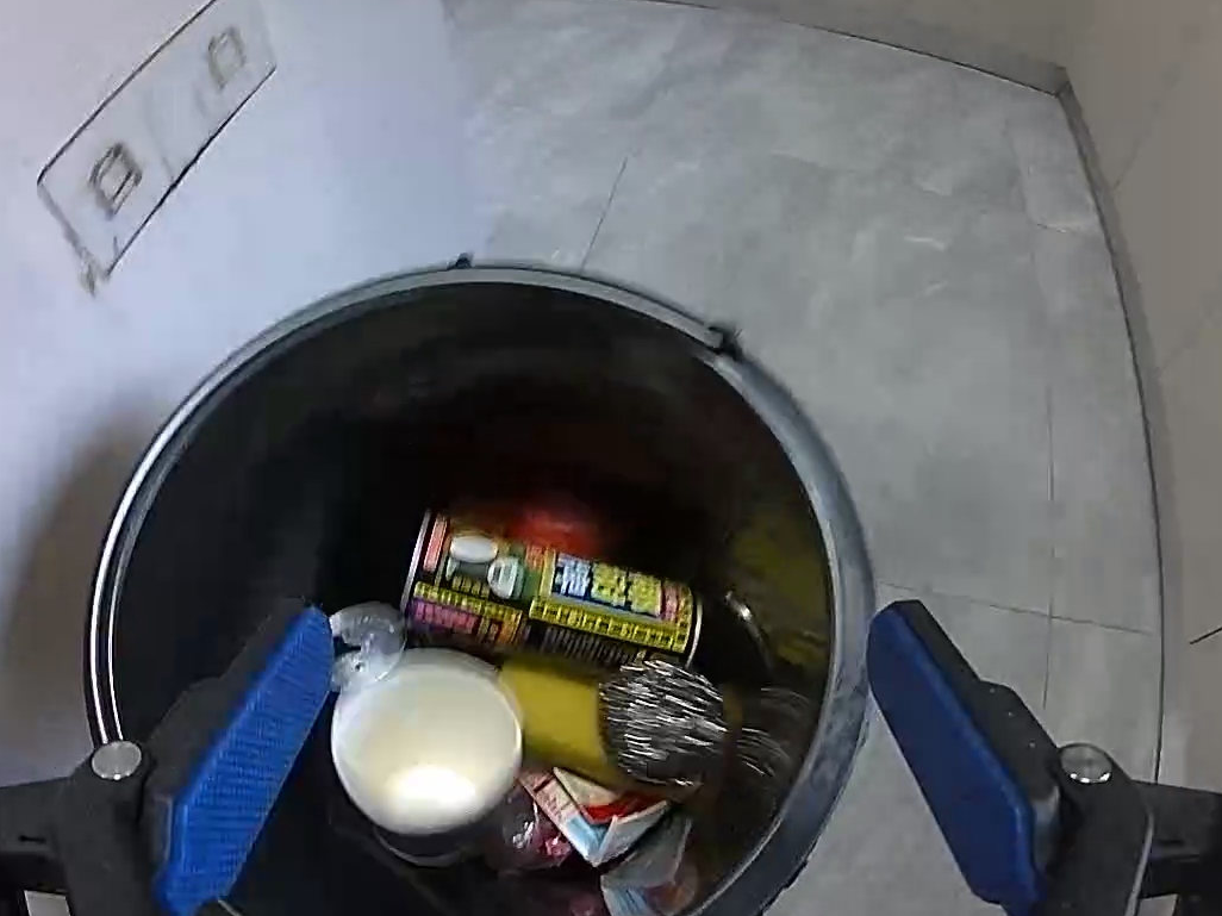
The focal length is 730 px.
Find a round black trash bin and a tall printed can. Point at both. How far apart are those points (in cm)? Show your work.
Round black trash bin: at (413, 394), depth ≈ 28.1 cm
Tall printed can: at (486, 593), depth ≈ 29.3 cm
Offset across the image ≈ 8.6 cm
Depth offset = 29.3 − 28.1 = 1.2 cm
Total distance = √(offset across the image² + depth offset²) = √(8.6² + 1.2²) = 8.7 cm
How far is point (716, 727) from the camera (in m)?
0.259
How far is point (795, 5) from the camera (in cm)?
147.5
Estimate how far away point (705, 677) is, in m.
0.282
